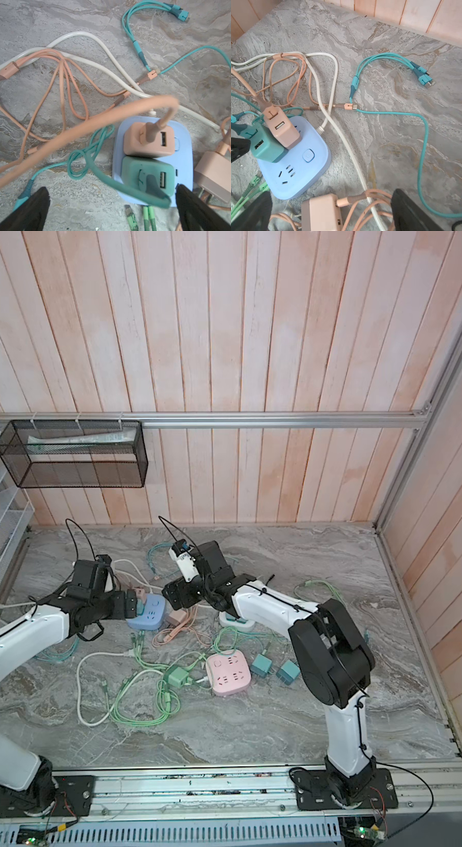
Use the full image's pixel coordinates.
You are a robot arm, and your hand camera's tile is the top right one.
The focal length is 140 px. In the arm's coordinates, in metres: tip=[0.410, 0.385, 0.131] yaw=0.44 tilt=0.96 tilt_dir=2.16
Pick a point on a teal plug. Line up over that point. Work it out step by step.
Teal plug: pixel (265, 146)
Going straight down, the gripper lands at: (344, 196)
Error right in the picture ≈ -0.082 m
Error up in the picture ≈ 0.051 m
Picture right, in the arm's axes = (cos(yaw), sin(yaw)) = (cos(0.44), sin(0.44)) = (0.905, 0.426)
Picture up, in the arm's axes = (-sin(yaw), cos(yaw)) = (-0.426, 0.905)
Move = error right * picture right + error up * picture up = -0.082 * (0.905, 0.426) + 0.051 * (-0.426, 0.905) = (-0.096, 0.011) m
Target = tip + move = (0.410, 0.385) + (-0.096, 0.011) = (0.314, 0.396) m
Length of the move = sqrt((-0.096)^2 + 0.011^2) = 0.097 m
Lined up to begin with (within 0.02 m)? 0.097 >= 0.02, so no
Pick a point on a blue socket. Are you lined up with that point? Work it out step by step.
Blue socket: pixel (303, 169)
Going straight down, the gripper lands at: (344, 196)
Error right in the picture ≈ -0.050 m
Error up in the picture ≈ 0.031 m
Picture right, in the arm's axes = (cos(yaw), sin(yaw)) = (cos(0.44), sin(0.44)) = (0.905, 0.426)
Picture up, in the arm's axes = (-sin(yaw), cos(yaw)) = (-0.426, 0.905)
Move = error right * picture right + error up * picture up = -0.050 * (0.905, 0.426) + 0.031 * (-0.426, 0.905) = (-0.058, 0.007) m
Target = tip + move = (0.410, 0.385) + (-0.058, 0.007) = (0.352, 0.392) m
Length of the move = sqrt((-0.058)^2 + 0.007^2) = 0.058 m
Lined up (within 0.02 m)? 0.058 >= 0.02, so no
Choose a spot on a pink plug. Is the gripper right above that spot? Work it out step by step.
Pink plug: pixel (282, 131)
Going straight down, the gripper lands at: (344, 196)
Error right in the picture ≈ -0.063 m
Error up in the picture ≈ 0.066 m
Picture right, in the arm's axes = (cos(yaw), sin(yaw)) = (cos(0.44), sin(0.44)) = (0.905, 0.426)
Picture up, in the arm's axes = (-sin(yaw), cos(yaw)) = (-0.426, 0.905)
Move = error right * picture right + error up * picture up = -0.063 * (0.905, 0.426) + 0.066 * (-0.426, 0.905) = (-0.085, 0.033) m
Target = tip + move = (0.410, 0.385) + (-0.085, 0.033) = (0.325, 0.418) m
Length of the move = sqrt((-0.085)^2 + 0.033^2) = 0.091 m
Lined up (within 0.02 m)? 0.091 >= 0.02, so no
